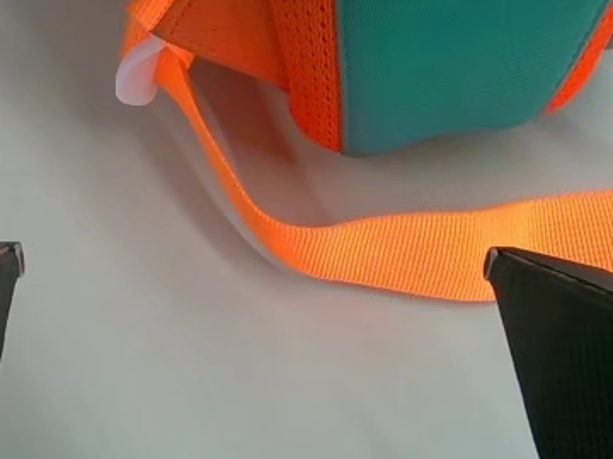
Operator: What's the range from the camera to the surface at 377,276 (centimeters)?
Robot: 17 cm
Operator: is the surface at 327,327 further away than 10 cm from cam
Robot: Yes
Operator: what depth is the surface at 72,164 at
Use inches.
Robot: 8 in
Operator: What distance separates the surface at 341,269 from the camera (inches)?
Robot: 7 in
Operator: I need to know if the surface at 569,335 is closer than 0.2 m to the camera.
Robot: Yes
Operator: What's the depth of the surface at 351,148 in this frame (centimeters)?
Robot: 16 cm
